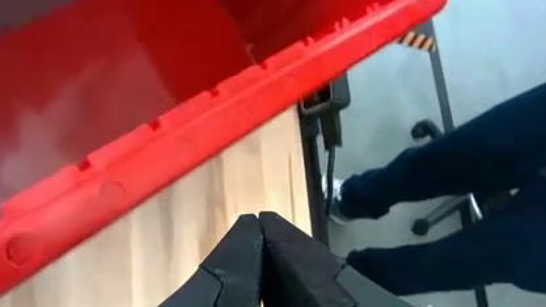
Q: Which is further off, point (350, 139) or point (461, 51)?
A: point (461, 51)
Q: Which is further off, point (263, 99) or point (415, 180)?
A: point (415, 180)
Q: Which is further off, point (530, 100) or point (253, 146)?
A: point (530, 100)
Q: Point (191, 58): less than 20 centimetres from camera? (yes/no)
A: no
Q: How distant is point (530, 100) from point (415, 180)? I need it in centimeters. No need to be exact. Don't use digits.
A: thirty-one centimetres
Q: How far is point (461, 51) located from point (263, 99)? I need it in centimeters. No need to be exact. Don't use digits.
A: two hundred six centimetres
